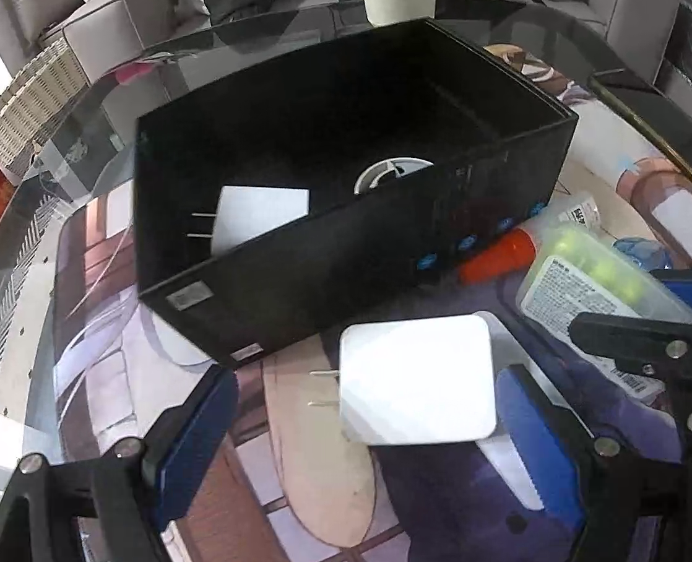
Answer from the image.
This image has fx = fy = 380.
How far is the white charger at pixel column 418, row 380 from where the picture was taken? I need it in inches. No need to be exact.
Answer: 5in
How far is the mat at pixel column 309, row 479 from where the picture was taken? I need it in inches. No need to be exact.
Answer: 5in
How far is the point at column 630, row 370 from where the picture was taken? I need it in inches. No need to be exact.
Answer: 4in
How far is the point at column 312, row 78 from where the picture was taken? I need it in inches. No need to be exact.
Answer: 7in
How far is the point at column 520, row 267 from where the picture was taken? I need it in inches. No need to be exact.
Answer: 7in
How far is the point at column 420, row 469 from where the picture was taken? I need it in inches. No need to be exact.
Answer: 5in
